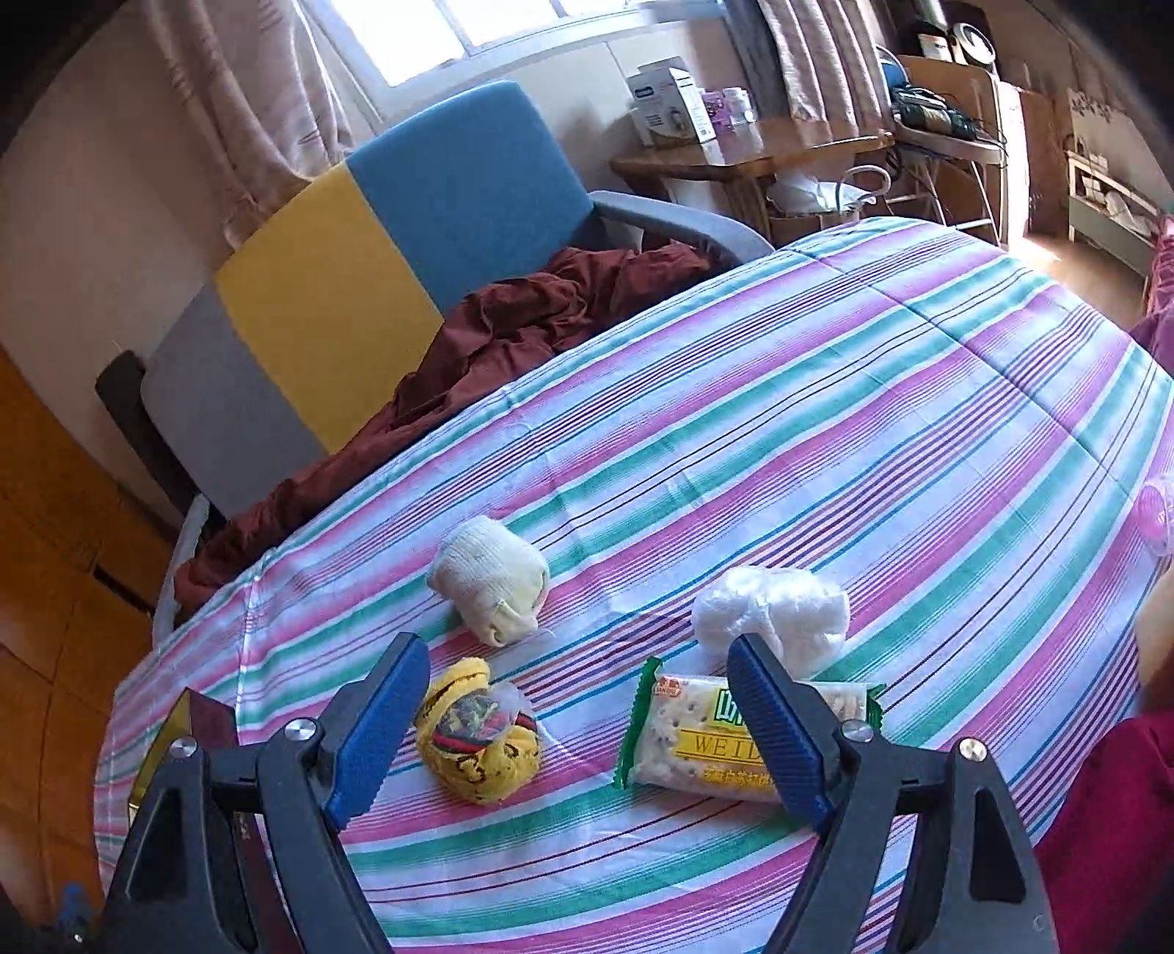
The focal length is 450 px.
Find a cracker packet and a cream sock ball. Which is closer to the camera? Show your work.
Cracker packet: at (705, 742), depth ~ 16.0 cm
Cream sock ball: at (492, 580), depth ~ 22.9 cm
Comparison: 16.0 < 22.9
Answer: cracker packet
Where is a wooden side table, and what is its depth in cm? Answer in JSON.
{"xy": [749, 158], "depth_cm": 57.4}
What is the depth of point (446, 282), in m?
0.770
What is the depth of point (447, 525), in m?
0.332
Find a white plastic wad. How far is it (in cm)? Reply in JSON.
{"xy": [778, 606], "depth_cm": 16.6}
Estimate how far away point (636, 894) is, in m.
0.142
